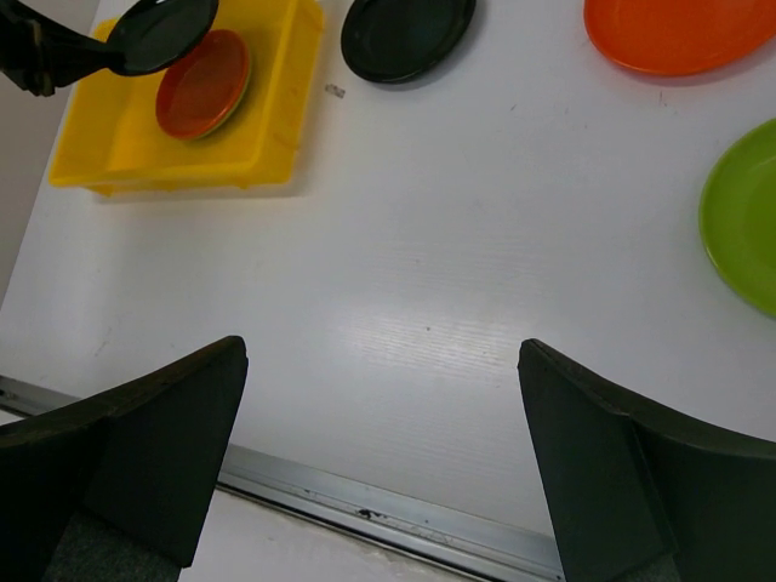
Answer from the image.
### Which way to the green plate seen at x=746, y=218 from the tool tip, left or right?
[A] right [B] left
A

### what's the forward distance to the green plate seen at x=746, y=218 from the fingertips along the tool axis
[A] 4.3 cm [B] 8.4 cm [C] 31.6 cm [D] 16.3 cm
D

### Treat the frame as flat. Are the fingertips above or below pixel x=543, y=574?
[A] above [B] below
A

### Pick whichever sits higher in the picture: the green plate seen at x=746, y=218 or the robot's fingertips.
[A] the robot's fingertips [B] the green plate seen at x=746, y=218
B

